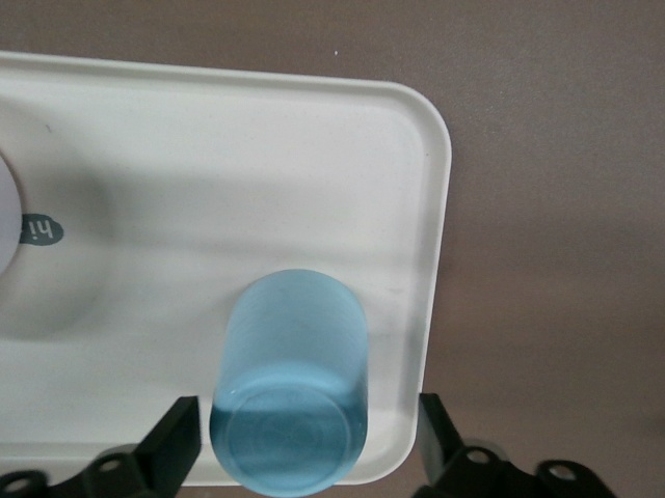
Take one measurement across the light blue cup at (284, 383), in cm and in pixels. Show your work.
True size ≈ 5.4 cm
Edges: (217, 383), (366, 383)
Size in the image = 366 - 217 = 149 px
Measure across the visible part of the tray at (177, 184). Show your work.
True size ≈ 21.5 cm
Edges: (9, 265), (434, 278)
Size in the image = √((434 - 9)² + (278 - 265)²) = 425 px
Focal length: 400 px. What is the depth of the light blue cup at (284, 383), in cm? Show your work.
Depth = focal length × true size / size in the image = 400 × 5.4 / 149 = 14.5 cm
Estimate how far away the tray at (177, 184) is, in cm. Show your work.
Depth = focal length × true size / size in the image = 400 × 21.5 / 425 = 20.2 cm
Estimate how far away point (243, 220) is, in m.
0.202
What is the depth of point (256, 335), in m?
0.160
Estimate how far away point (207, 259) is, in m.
0.205
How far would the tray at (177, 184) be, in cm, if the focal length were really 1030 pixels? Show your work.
Depth = focal length × true size / size in the image = 1030 × 21.5 / 425 = 52.1 cm
